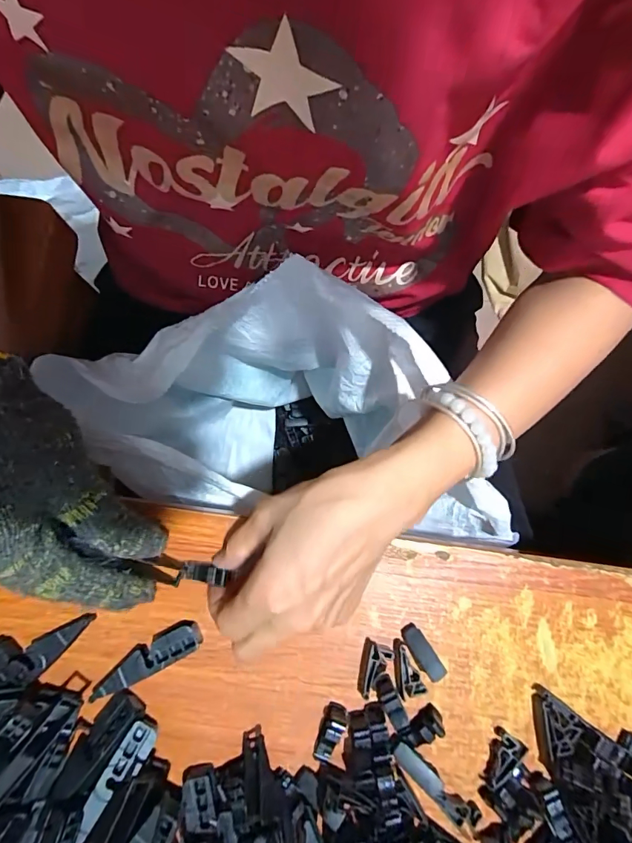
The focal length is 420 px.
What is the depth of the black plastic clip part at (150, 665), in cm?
24.6
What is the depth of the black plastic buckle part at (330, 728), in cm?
24.2
